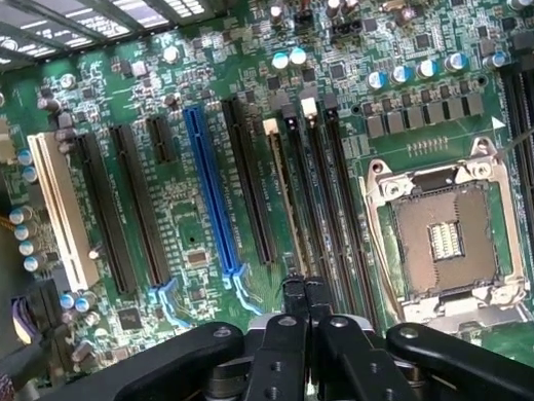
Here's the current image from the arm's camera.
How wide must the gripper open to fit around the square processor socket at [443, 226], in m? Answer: Just about 0.047m.
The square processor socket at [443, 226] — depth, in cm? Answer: Depth: 21.6cm.
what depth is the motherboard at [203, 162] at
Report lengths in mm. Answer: 211mm, roughly.
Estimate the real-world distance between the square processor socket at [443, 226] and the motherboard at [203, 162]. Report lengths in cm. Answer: It comes to 13.2cm.
